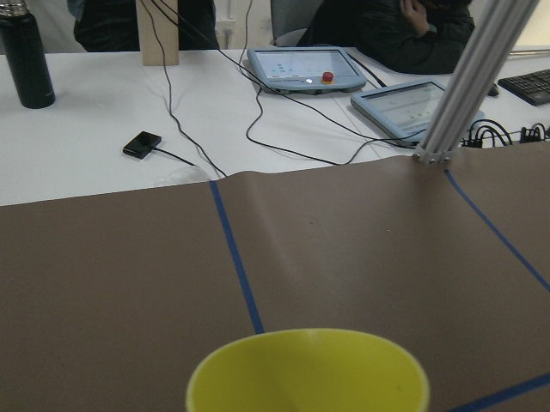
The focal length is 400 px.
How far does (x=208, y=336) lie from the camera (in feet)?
1.39

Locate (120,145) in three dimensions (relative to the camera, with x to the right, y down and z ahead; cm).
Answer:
(-28.4, -11.5, 73.6)

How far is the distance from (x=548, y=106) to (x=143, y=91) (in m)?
0.97

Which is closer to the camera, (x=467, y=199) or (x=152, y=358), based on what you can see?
(x=152, y=358)

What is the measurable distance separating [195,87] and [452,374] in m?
0.76

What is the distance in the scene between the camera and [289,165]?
720 millimetres

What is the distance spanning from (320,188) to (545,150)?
0.53 metres

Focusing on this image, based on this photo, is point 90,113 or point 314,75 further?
point 314,75

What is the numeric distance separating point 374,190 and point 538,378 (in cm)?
32.9

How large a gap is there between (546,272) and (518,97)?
25.52 inches

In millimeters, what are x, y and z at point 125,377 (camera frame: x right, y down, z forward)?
(-143, 162, 380)

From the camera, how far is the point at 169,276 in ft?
1.54

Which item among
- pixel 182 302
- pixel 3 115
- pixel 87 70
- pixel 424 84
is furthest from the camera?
pixel 424 84

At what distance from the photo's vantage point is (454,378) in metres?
0.43

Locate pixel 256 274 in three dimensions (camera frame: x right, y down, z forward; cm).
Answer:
(-2.3, 8.2, 49.2)

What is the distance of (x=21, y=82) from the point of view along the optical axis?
0.77m

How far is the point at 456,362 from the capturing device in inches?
17.32

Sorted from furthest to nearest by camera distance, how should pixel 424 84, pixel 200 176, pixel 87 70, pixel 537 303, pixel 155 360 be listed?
pixel 424 84 > pixel 87 70 > pixel 200 176 > pixel 537 303 > pixel 155 360

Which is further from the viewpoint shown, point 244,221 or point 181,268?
point 244,221

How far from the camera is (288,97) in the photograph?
925mm

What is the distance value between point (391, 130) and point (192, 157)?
1.348 ft

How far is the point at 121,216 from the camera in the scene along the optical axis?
52.9cm

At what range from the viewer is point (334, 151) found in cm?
77.5
